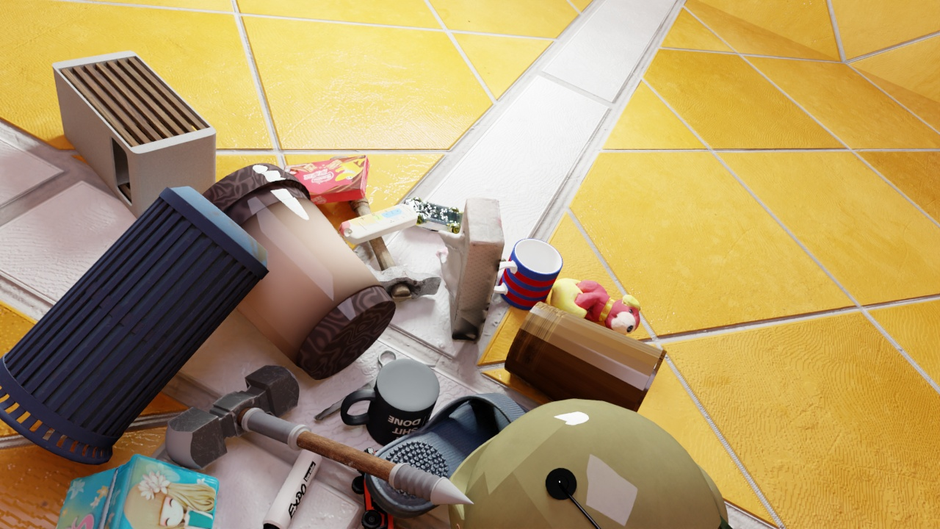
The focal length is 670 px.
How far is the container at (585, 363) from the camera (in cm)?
85.1
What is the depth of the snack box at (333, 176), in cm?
101.6
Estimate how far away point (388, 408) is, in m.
0.723
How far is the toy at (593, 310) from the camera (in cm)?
98.9
